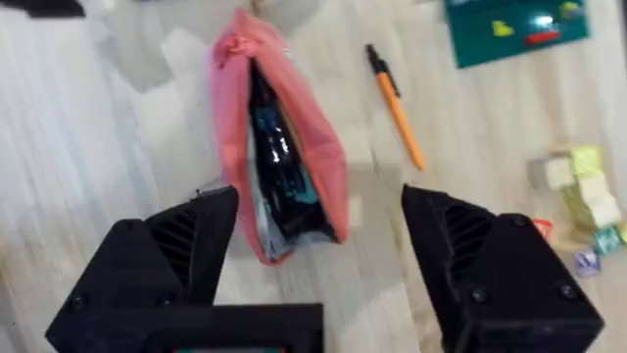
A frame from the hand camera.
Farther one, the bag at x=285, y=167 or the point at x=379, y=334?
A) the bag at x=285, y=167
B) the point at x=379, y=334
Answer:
B
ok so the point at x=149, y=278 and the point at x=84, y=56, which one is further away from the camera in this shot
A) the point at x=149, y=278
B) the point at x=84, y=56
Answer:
B
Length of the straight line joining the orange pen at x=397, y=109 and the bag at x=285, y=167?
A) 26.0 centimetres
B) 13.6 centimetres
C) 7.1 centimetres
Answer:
B
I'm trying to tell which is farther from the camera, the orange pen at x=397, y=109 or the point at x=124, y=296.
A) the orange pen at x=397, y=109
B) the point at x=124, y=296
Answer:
A
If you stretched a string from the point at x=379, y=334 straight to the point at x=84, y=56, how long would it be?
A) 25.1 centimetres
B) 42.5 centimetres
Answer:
B
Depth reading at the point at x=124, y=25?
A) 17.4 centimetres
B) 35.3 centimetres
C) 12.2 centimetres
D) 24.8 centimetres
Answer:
B
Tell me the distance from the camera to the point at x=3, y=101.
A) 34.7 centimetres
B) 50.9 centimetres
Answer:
A
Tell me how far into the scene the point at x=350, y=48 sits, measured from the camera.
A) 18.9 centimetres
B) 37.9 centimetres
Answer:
B
